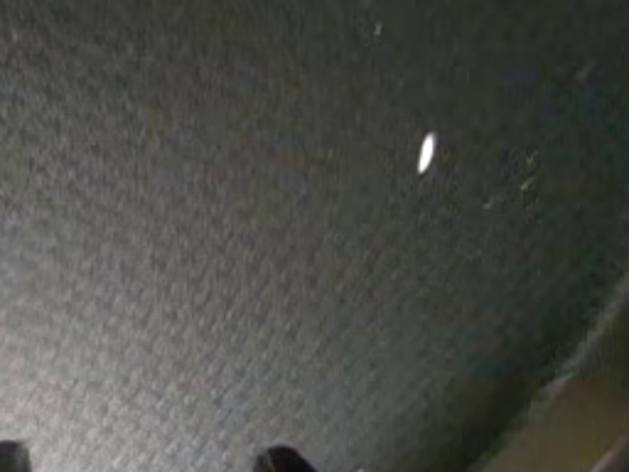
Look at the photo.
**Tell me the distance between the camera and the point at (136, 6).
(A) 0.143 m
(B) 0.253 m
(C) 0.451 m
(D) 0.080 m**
A

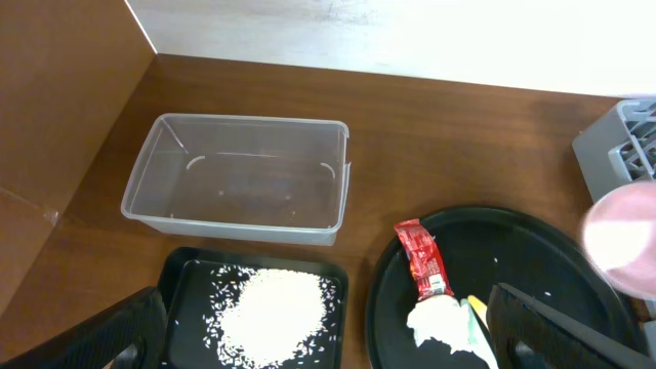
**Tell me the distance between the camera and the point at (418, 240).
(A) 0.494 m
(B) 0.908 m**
A

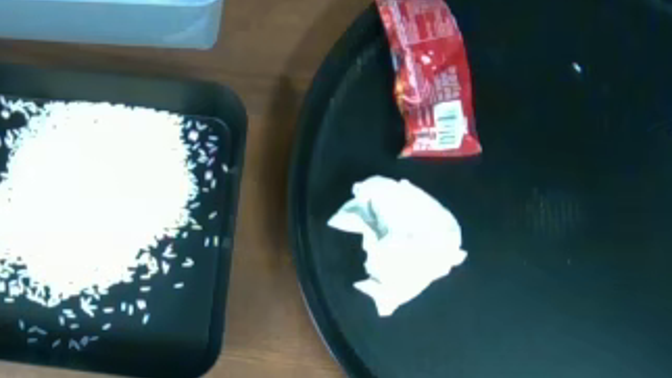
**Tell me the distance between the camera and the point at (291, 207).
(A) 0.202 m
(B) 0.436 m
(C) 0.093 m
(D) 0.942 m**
B

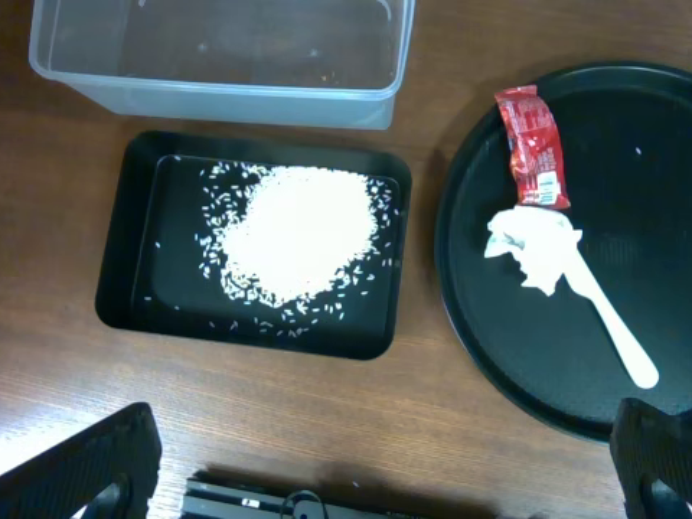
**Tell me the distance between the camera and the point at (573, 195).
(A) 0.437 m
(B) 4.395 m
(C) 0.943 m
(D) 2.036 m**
A

